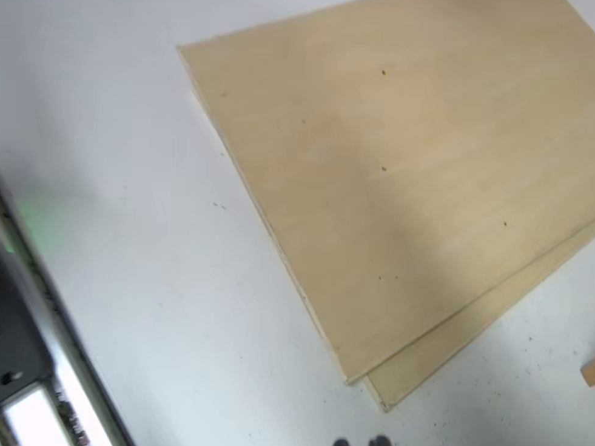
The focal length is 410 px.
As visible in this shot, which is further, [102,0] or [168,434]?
[102,0]

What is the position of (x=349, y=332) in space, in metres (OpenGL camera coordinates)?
(0.040, -0.074, -0.292)

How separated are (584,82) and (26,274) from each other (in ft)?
1.761

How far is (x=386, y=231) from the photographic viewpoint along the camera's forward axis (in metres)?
0.322

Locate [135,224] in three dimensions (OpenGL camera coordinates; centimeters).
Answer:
(-11.6, -0.1, -32.6)

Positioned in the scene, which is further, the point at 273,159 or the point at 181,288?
the point at 273,159

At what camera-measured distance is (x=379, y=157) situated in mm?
349

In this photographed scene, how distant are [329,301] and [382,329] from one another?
0.143 ft

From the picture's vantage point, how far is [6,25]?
1.267ft

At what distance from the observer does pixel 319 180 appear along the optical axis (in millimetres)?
337

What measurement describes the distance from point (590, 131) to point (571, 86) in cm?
5.8

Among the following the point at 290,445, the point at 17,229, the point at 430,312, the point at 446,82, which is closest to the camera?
the point at 290,445

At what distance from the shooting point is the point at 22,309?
0.291 m

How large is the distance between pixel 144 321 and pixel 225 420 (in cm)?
8.4

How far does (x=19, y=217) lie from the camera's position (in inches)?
12.74

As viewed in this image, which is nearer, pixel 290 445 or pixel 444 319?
pixel 290 445

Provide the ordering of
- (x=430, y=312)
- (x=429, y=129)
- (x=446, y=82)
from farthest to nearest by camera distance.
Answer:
1. (x=446, y=82)
2. (x=429, y=129)
3. (x=430, y=312)

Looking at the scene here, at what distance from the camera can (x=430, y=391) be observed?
0.291 m

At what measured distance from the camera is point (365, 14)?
0.417m

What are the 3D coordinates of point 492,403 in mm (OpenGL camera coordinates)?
(149, -128, -290)

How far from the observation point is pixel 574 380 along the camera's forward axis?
29.9 centimetres

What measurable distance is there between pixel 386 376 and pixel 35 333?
230 mm

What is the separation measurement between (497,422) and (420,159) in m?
0.208
